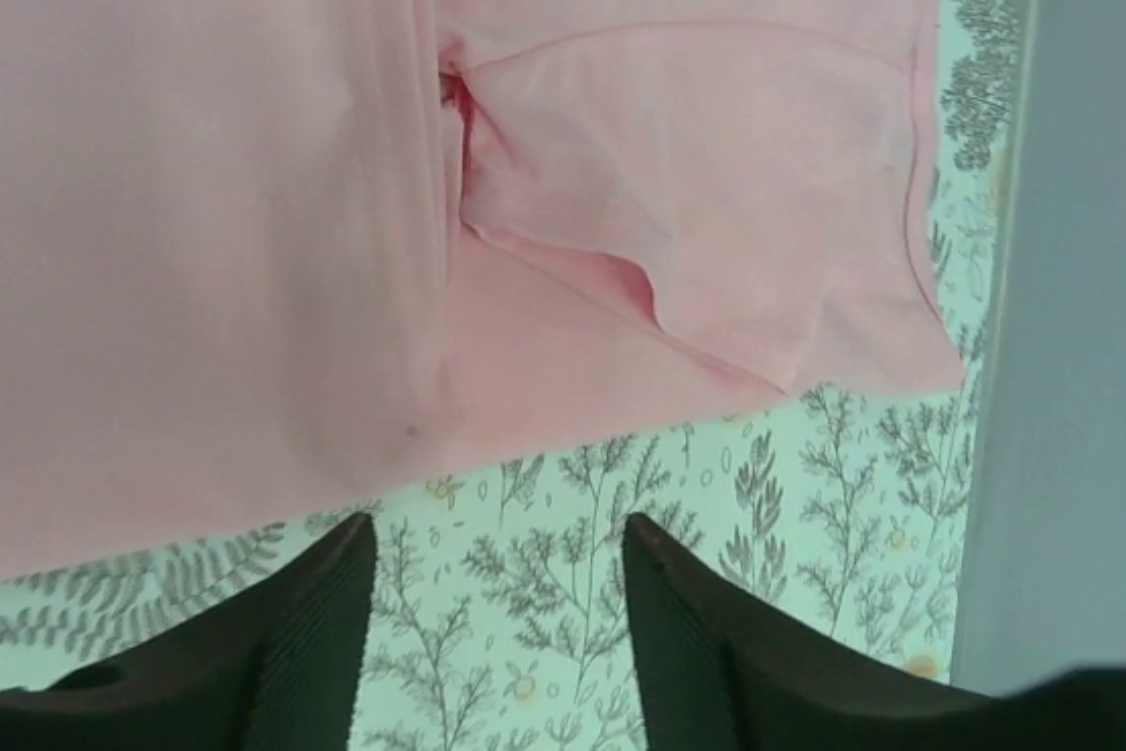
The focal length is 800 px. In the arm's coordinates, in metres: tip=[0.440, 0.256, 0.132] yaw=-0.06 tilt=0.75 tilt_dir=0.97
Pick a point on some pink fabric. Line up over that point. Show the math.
Pink fabric: at (199, 275)
Spot straight below the gripper: (340, 403)
Error right in the picture ≈ -0.039 m
Error up in the picture ≈ 0.042 m
Picture right, in the arm's axes = (cos(yaw), sin(yaw)) = (cos(-0.06), sin(-0.06)) = (0.998, -0.060)
Picture up, in the arm's axes = (-sin(yaw), cos(yaw)) = (0.060, 0.998)
Move = error right * picture right + error up * picture up = -0.039 * (0.998, -0.060) + 0.042 * (0.060, 0.998) = (-0.036, 0.044) m
Target = tip + move = (0.440, 0.256) + (-0.036, 0.044) = (0.404, 0.300) m
Length of the move = sqrt((-0.036)^2 + 0.044^2) = 0.057 m
Lined up to begin with (within 0.02 m)? 0.057 >= 0.02, so no
